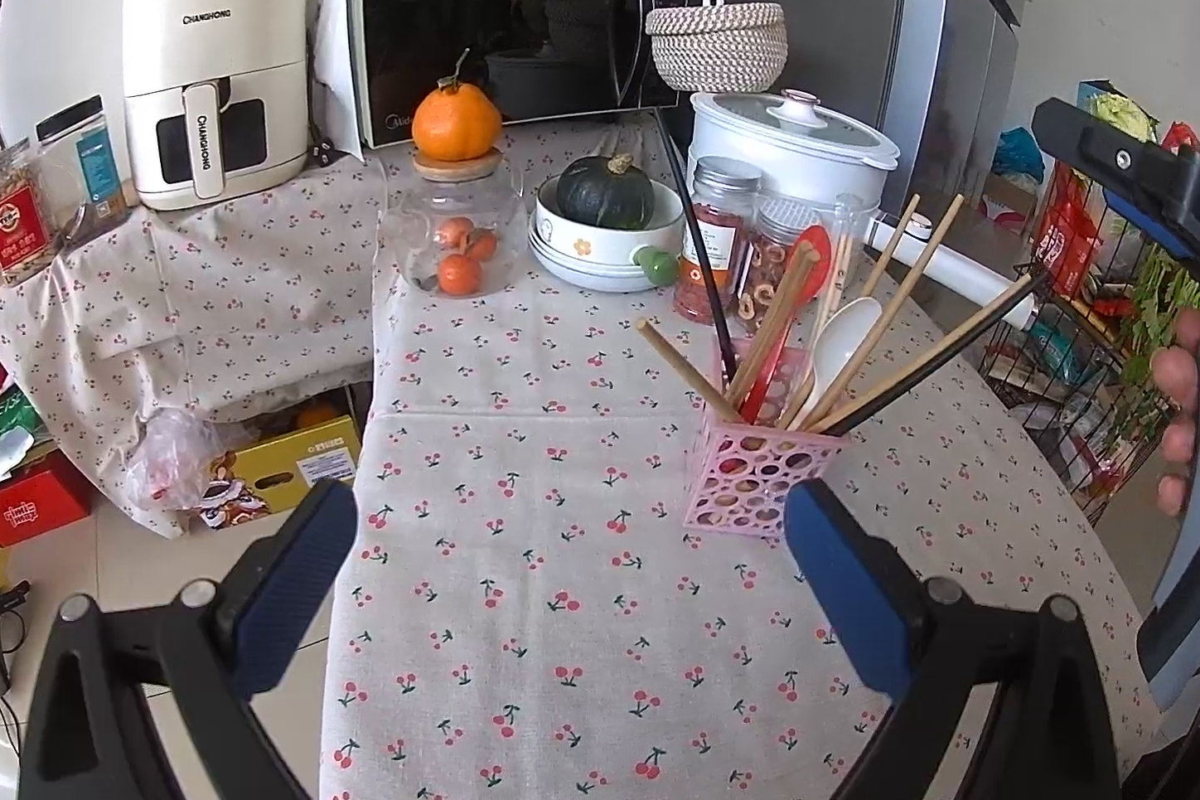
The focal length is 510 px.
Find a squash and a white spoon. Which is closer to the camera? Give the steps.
Squash: at (603, 194), depth ≈ 46.5 cm
White spoon: at (844, 331), depth ≈ 24.8 cm
Depths: 24.8 < 46.5
Closer: white spoon
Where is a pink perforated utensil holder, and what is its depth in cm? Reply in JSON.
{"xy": [760, 485], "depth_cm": 26.5}
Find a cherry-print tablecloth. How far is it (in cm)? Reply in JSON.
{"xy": [558, 647], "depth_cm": 23.5}
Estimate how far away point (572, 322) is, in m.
0.459
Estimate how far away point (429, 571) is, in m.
0.267
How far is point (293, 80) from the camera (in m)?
0.461
